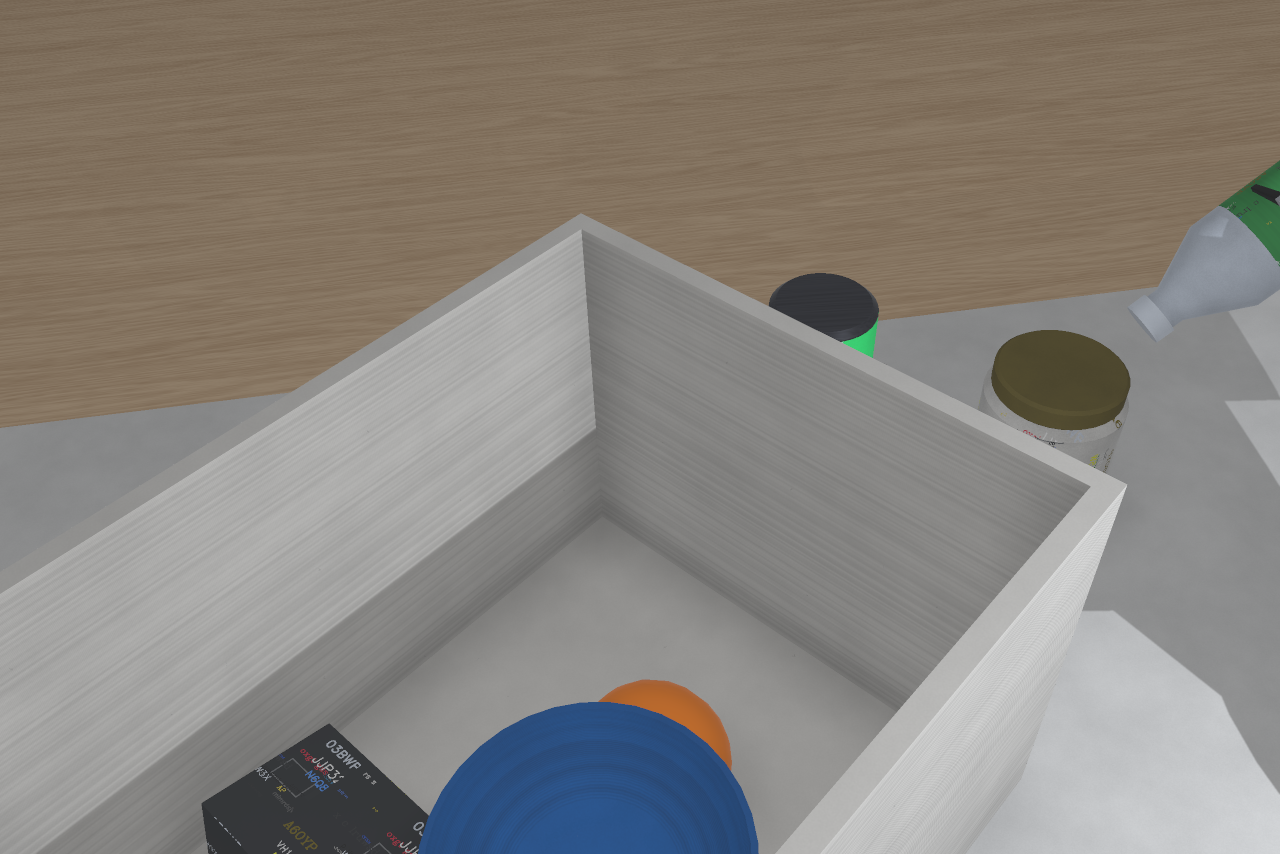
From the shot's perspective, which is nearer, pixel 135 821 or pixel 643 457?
pixel 135 821

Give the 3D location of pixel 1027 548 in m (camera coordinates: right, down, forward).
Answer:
(0.166, 0.052, 0.516)

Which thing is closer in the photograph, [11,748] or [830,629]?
[11,748]

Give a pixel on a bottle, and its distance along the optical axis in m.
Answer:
[1219,262], 0.752 m

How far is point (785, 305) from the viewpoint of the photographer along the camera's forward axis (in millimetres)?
722

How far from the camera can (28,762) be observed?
497 mm

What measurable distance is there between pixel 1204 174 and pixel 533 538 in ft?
7.80

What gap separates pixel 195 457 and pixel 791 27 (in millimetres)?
2952

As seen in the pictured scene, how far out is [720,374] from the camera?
599 mm

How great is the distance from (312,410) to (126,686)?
14.3 centimetres

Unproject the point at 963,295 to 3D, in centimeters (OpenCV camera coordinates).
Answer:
(62.6, -25.4, 232.6)

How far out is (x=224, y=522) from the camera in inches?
20.42

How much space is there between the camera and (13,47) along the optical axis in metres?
3.23

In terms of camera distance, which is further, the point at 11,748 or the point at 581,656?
the point at 581,656

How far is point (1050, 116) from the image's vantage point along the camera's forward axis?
9.226 feet

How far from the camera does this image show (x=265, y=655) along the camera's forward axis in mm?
578

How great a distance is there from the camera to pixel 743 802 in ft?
1.63

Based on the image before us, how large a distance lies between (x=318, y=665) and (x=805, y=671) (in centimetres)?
26.4
